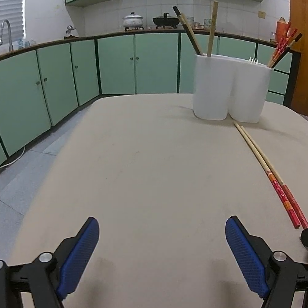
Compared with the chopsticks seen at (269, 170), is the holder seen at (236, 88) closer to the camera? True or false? false
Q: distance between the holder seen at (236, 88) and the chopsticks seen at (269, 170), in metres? approx. 0.172 m
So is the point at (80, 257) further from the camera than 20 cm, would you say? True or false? false
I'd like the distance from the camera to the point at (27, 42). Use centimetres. approx. 135.6 cm
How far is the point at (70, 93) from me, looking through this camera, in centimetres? approx. 161.6 cm
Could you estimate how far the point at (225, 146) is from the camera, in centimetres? approx. 26.8 cm
